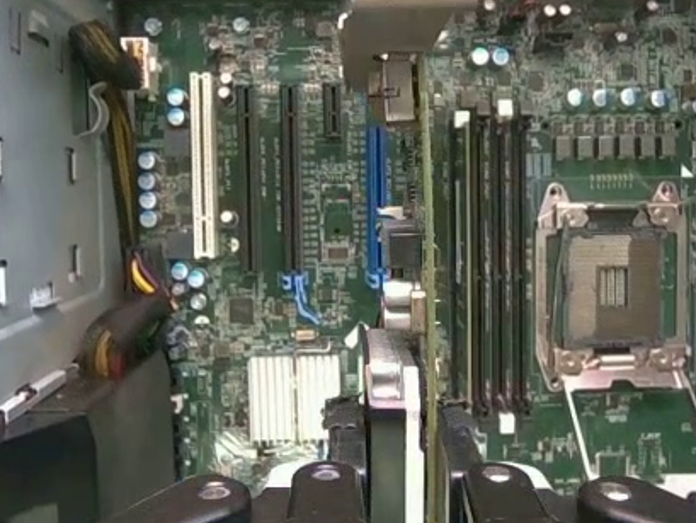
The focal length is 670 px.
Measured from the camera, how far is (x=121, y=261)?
319 millimetres

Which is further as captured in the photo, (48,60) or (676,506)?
(48,60)

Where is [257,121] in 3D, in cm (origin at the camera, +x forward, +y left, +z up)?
(31.6, 4.3, 6.7)

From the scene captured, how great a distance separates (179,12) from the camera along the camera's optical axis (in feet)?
1.02

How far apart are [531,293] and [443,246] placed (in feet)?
0.16

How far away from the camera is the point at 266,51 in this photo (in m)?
0.32

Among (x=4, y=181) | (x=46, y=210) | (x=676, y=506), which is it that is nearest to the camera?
(x=676, y=506)

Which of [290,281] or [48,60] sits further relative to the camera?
[290,281]

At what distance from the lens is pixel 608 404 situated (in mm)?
336

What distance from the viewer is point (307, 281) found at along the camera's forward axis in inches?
12.68

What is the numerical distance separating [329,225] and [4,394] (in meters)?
0.16

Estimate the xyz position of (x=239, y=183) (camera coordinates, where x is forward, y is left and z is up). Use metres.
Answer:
(0.319, 0.052, 0.038)

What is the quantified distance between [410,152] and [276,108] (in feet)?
0.22

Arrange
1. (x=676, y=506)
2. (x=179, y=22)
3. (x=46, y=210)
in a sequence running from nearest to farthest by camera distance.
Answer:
1. (x=676, y=506)
2. (x=46, y=210)
3. (x=179, y=22)

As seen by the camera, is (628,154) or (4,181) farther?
(628,154)

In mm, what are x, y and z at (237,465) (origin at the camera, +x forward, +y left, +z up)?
(333, 54, -99)

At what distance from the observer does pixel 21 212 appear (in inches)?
8.68

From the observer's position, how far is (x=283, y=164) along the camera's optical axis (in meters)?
0.32

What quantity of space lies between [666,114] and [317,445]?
0.771ft

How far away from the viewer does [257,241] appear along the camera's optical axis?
0.32 m

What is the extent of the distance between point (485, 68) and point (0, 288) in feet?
0.75

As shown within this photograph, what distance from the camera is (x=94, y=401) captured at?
230 mm

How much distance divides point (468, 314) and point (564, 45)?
137 mm
